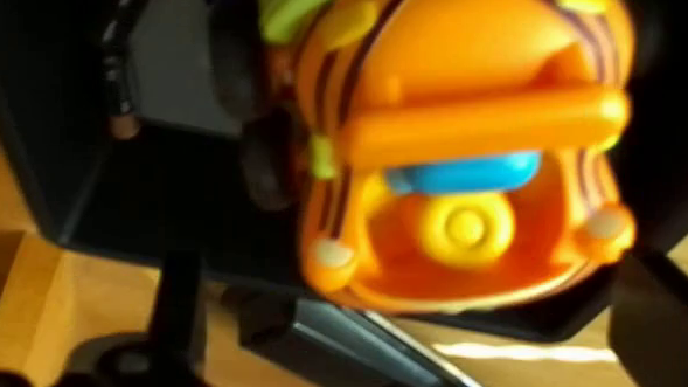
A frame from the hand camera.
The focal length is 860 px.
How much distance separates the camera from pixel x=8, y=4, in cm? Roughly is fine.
19 centimetres

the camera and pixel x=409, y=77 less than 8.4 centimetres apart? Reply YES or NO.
NO

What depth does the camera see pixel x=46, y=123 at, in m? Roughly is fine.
0.23 metres

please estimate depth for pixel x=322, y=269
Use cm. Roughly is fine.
17 centimetres

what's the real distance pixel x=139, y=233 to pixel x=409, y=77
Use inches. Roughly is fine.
6 inches

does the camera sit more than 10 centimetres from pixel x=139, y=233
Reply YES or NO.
YES

